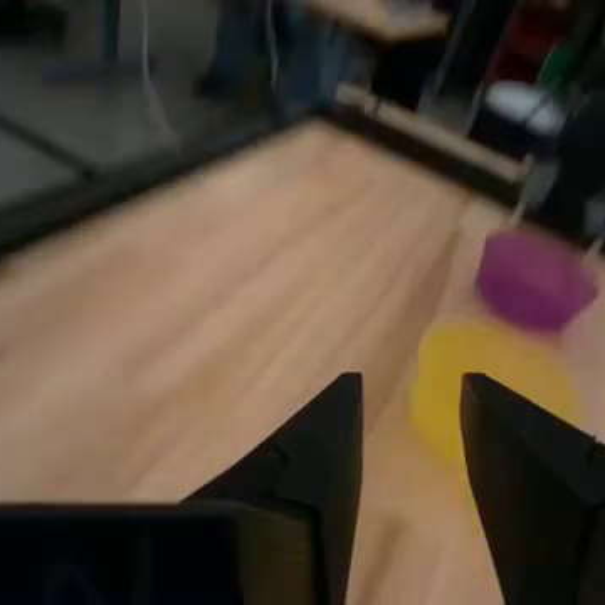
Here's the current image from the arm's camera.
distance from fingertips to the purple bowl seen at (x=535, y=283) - 43.8 centimeters.
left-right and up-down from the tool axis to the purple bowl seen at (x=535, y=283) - Right 14.7 centimeters, then down 9.9 centimeters.
